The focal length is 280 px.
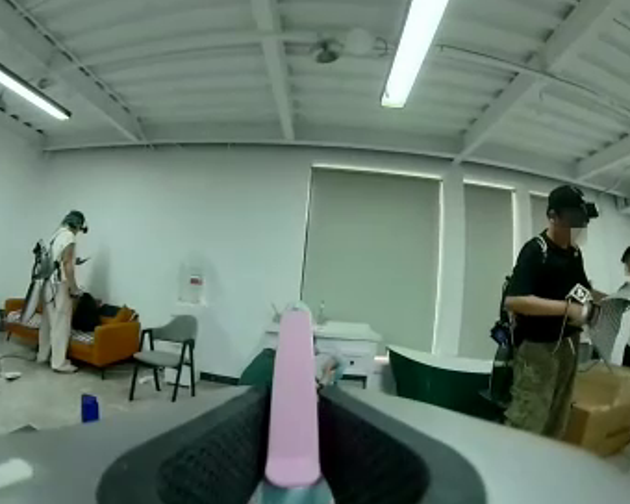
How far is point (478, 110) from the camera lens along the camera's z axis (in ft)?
7.796

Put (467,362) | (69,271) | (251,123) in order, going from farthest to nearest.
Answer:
(251,123)
(467,362)
(69,271)

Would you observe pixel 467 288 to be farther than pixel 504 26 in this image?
Yes

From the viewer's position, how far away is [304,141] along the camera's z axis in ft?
9.689

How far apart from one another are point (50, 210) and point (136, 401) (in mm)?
3179

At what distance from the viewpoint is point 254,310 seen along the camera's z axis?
3.024 m

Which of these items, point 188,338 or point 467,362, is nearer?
point 188,338

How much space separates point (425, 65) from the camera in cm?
193.2

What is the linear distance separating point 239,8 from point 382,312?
3.121 metres

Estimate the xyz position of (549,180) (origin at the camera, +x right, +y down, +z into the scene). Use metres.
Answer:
(3.225, -0.951, 3.193)

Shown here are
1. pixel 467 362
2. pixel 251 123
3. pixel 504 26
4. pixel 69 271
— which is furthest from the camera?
pixel 251 123

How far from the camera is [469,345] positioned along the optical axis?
10.121 feet

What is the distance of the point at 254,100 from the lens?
2576 millimetres

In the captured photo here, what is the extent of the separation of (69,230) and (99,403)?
1.786 m

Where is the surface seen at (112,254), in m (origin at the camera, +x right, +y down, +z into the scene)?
(-2.577, 0.045, 3.047)

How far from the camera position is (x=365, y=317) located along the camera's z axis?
3.118 m

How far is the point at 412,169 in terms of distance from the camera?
322.4cm

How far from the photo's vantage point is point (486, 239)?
3196mm

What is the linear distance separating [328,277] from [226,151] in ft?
6.432

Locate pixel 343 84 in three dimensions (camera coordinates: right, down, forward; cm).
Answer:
(27.4, -149.4, 227.2)

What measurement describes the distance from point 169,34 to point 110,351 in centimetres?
300.0

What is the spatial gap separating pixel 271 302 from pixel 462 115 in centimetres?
283.1

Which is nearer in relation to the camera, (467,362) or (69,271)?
(69,271)
